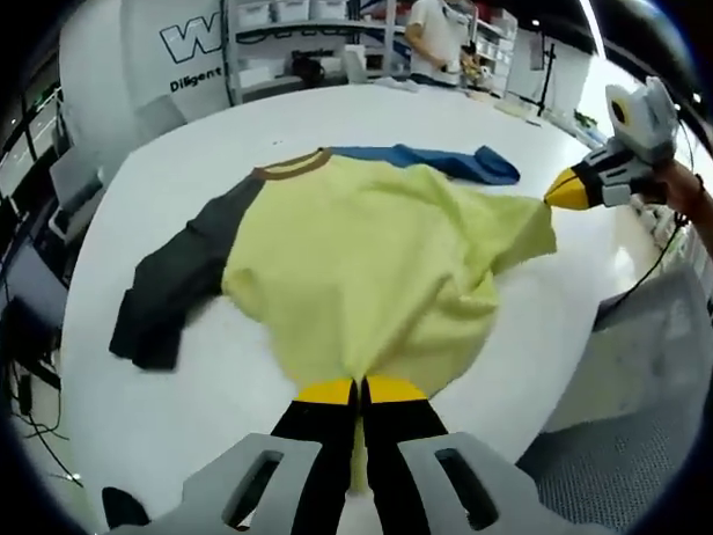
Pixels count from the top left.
Of the surface at (x=538, y=221) and the surface at (x=289, y=167), the camera is closer to the surface at (x=538, y=221).
Between the surface at (x=528, y=420) and the surface at (x=530, y=229), the one that lies farther from the camera is the surface at (x=530, y=229).
The depth gap between the surface at (x=289, y=349) and the farther surface at (x=404, y=176) is 0.156m.
The range from the camera to the surface at (x=326, y=205) is 0.290m.
